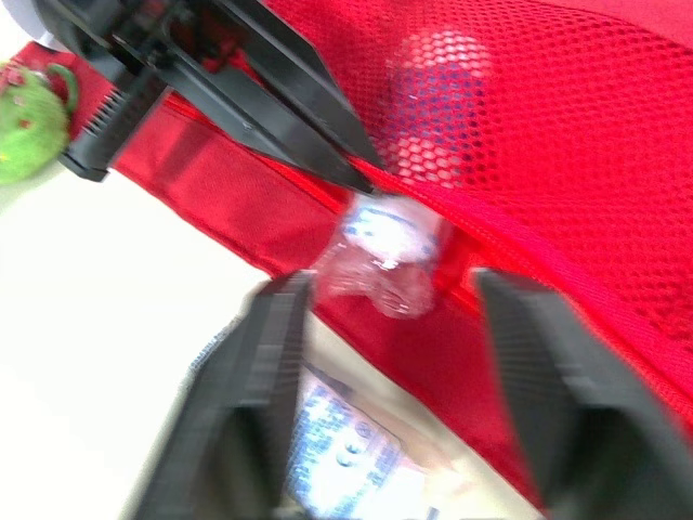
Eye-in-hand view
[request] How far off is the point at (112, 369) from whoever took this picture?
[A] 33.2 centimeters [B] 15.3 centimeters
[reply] [B] 15.3 centimeters
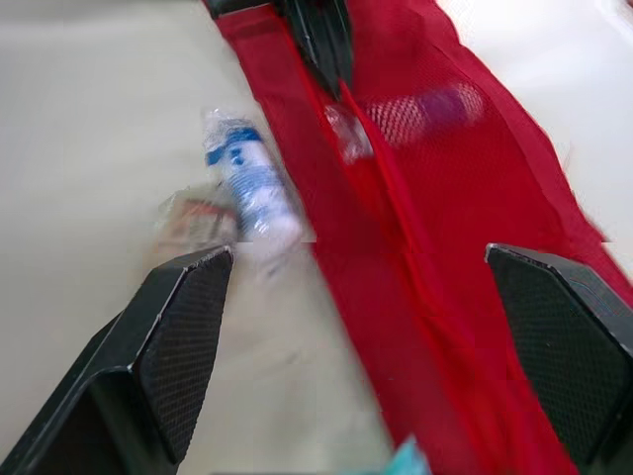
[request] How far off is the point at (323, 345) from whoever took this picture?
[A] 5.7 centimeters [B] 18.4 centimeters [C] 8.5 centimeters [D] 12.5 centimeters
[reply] [B] 18.4 centimeters
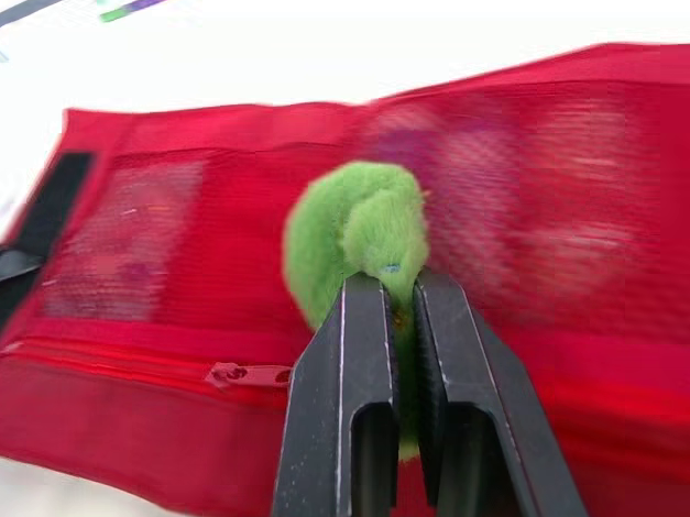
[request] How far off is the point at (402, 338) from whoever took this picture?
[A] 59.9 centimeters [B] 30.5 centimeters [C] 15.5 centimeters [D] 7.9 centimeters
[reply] [D] 7.9 centimeters
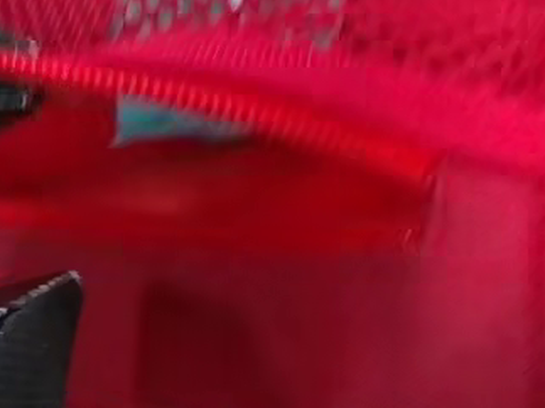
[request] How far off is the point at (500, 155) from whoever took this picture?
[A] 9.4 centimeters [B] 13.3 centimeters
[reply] [A] 9.4 centimeters
